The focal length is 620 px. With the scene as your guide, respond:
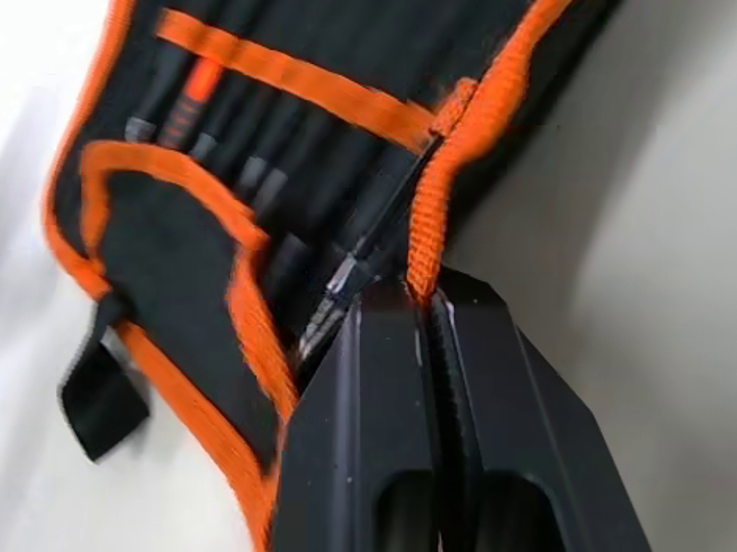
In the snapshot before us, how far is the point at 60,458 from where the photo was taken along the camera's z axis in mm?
204

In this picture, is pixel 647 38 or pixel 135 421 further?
pixel 135 421

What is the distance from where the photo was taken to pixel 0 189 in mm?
288

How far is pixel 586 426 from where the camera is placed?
6.4 cm

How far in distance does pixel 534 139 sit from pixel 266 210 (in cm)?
6.9

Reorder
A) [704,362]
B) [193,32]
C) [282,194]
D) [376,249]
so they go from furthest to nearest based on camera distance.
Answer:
[193,32]
[282,194]
[376,249]
[704,362]

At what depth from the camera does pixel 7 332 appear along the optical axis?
249 millimetres

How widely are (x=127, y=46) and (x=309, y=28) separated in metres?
0.088

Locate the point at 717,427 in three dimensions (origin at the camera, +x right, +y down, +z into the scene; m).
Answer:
(0.050, 0.022, 0.089)

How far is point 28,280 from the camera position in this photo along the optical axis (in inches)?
9.76

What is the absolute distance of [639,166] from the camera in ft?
0.341

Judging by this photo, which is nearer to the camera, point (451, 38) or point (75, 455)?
point (451, 38)

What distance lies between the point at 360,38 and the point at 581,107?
0.058 m

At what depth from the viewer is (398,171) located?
12.5 centimetres

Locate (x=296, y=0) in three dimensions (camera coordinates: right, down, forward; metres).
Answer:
(-0.020, -0.076, 0.164)

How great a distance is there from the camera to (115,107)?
0.209m

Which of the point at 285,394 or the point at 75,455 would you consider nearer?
the point at 285,394

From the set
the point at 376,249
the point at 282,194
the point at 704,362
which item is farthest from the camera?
the point at 282,194

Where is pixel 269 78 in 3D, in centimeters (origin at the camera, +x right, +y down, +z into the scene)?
(-2.7, -5.4, 16.4)

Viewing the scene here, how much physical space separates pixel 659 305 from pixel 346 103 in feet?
0.264

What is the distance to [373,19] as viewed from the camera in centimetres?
14.3

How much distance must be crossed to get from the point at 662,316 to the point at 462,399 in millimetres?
48

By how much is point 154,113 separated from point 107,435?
0.330 ft
